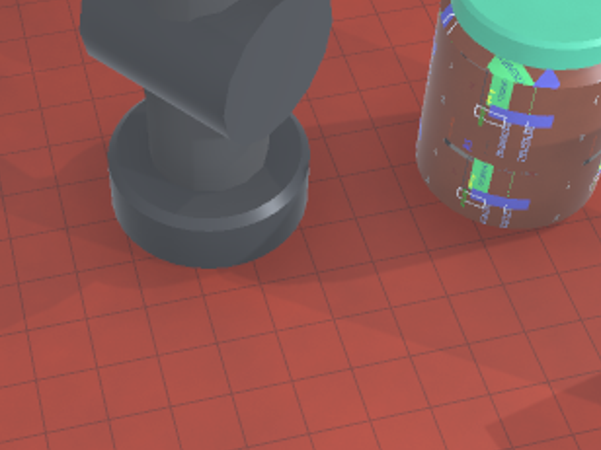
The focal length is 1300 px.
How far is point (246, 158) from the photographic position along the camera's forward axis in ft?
1.85

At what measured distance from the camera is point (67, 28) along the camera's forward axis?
0.69 metres

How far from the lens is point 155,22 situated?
50.2cm

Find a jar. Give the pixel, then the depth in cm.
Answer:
(529,73), 53.3 cm

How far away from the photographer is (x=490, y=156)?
0.57m

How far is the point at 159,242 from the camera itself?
22.70 inches
